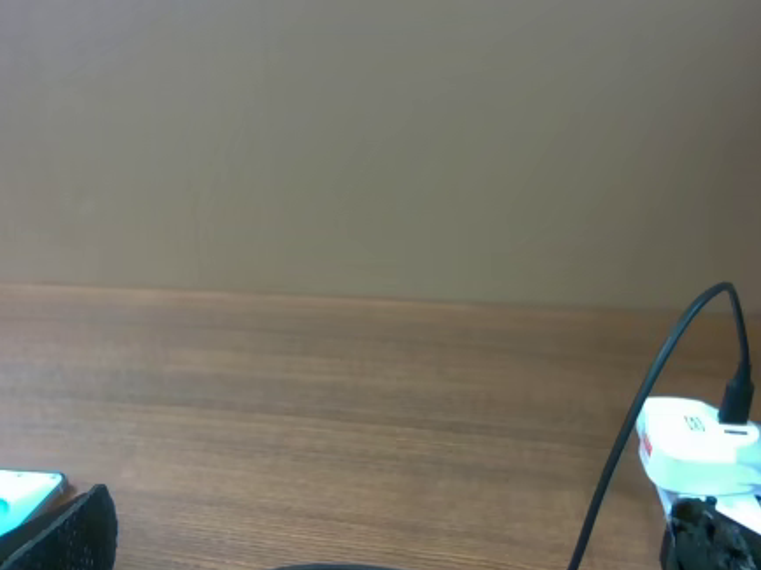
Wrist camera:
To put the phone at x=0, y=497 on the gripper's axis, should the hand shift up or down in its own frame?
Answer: down
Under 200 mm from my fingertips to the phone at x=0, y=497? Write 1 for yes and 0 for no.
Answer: 0
